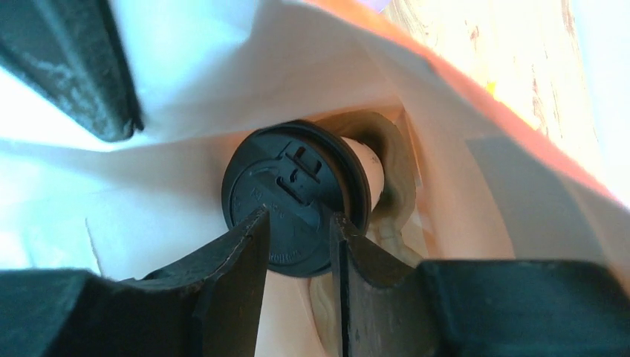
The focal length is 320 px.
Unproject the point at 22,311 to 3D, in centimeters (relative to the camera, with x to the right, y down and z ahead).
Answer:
(-2.9, 1.3, 3.2)

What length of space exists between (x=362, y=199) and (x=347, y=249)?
0.077m

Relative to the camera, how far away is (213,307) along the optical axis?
0.067 m

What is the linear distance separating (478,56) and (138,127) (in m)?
0.468

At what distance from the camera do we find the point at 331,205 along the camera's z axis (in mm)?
165

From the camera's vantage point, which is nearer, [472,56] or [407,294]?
[407,294]

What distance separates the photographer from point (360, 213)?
0.171 m

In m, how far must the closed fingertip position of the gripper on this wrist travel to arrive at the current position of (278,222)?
0.023

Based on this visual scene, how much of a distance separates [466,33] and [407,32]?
10.0 cm

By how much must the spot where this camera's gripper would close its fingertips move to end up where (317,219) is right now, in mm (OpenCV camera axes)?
(9, 4, 18)

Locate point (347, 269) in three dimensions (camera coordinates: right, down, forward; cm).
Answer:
(0.9, 2.3, 7.9)

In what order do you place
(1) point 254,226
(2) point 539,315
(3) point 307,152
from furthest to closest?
(3) point 307,152
(1) point 254,226
(2) point 539,315

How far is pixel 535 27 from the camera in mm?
479

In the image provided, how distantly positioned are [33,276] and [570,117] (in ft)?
2.117

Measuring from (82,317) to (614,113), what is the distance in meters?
0.696

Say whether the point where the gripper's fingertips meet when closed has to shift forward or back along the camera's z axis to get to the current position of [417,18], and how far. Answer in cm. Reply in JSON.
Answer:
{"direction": "forward", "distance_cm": 24.0}

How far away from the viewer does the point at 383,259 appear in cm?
8.6

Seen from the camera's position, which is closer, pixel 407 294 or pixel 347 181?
pixel 407 294

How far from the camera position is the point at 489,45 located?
436 millimetres

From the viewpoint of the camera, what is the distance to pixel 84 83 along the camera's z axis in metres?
0.053

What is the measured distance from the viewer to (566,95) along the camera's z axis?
49.6cm

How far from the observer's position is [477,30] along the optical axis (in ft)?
1.406

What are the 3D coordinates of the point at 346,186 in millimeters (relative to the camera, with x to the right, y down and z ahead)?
(18, 5, 168)

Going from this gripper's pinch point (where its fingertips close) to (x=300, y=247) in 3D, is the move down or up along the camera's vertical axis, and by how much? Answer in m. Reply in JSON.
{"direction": "down", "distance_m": 0.020}

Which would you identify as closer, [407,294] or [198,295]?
[407,294]

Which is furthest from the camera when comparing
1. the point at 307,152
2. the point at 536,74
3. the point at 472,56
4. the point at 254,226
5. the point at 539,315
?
the point at 536,74

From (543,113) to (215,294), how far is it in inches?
21.96
